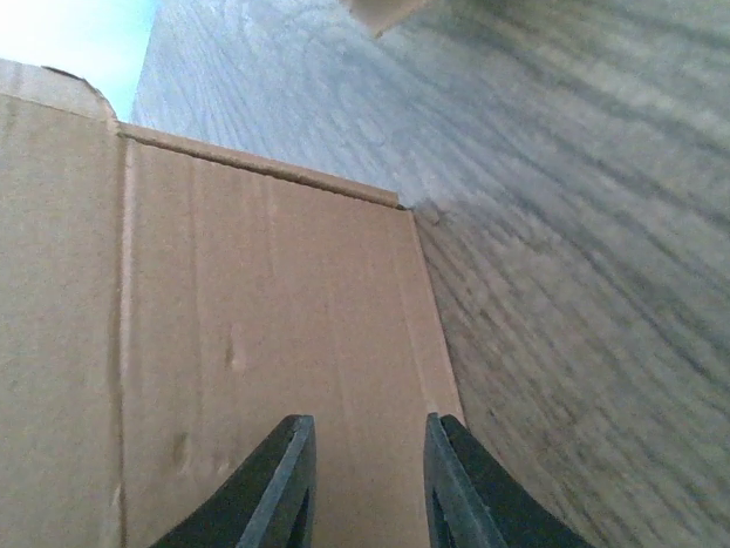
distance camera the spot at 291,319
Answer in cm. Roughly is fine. ~11 cm
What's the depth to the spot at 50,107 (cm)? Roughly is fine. ~10 cm
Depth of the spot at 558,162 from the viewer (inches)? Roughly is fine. ~5 in
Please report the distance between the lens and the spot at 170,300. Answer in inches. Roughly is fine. ~4 in
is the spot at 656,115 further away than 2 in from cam yes
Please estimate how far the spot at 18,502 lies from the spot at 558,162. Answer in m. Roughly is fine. ~0.13 m
